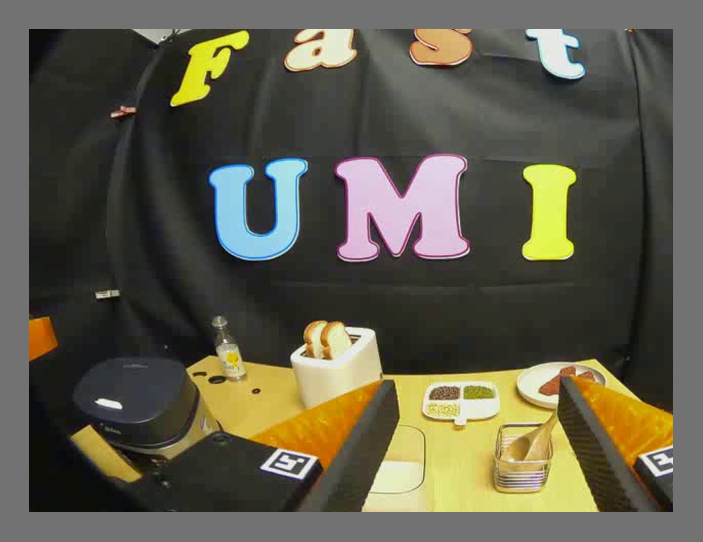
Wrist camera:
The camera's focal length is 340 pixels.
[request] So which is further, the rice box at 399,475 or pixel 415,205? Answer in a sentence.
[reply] Between the rice box at 399,475 and pixel 415,205, the greater distance from the camera belongs to pixel 415,205.
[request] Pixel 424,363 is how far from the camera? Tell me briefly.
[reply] In camera coordinates, pixel 424,363 has a depth of 92.1 centimeters.
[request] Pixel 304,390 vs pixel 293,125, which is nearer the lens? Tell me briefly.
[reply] Depth-wise, of pixel 304,390 and pixel 293,125, the nearer is pixel 304,390.
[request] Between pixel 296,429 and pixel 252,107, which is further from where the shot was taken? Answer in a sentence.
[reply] Seen from the camera, of pixel 252,107 and pixel 296,429 the further one is pixel 252,107.
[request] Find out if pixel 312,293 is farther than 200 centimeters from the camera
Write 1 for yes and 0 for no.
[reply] 0
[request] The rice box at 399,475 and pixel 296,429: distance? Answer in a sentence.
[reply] Between the rice box at 399,475 and pixel 296,429, the distance is 47.5 centimeters.
